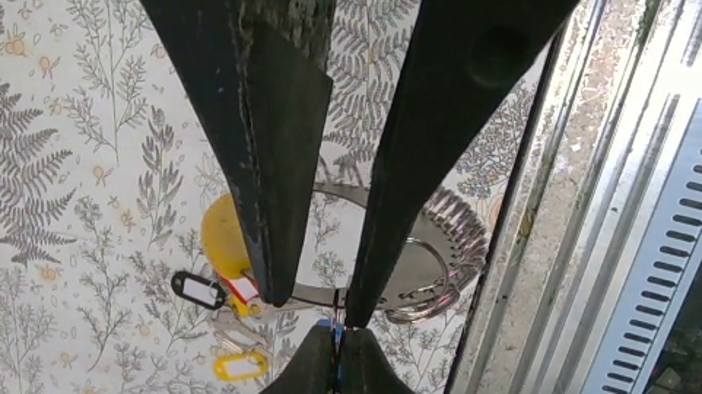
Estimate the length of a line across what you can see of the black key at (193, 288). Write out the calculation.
True size ≈ 4.9 cm
Endpoints: (170, 279), (225, 300)
Size in the image = √((225 − 170)² + (300 − 279)²) = 59 px
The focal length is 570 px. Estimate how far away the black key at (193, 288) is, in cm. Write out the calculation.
Distance = focal length × true size ÷ size in the image = 570 × 4.9 ÷ 59 = 47.3 cm
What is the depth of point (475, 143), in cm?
37.9
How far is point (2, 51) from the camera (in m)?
0.429
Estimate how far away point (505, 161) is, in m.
0.378
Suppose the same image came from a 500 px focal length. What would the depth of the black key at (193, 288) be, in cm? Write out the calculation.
Distance = focal length × true size ÷ size in the image = 500 × 4.9 ÷ 59 = 41.5 cm
